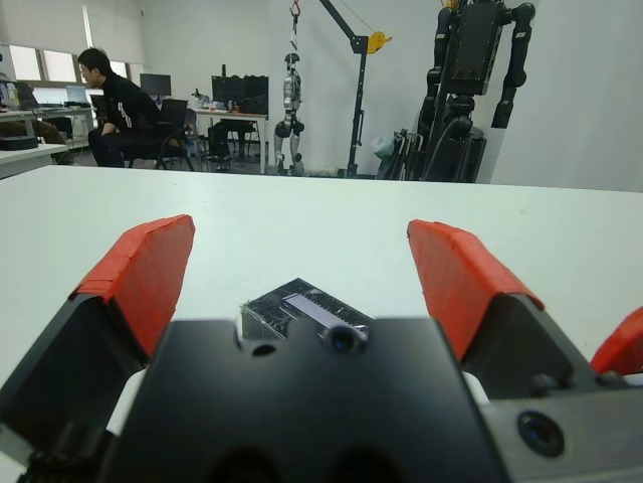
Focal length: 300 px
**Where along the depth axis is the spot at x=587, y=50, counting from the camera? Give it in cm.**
193.1

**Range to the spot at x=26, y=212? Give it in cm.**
46.8

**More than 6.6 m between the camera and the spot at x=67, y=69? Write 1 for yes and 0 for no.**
0

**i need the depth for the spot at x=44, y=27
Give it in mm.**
3160

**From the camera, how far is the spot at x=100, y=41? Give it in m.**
3.623

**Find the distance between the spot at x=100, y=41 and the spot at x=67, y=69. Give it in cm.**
55.0

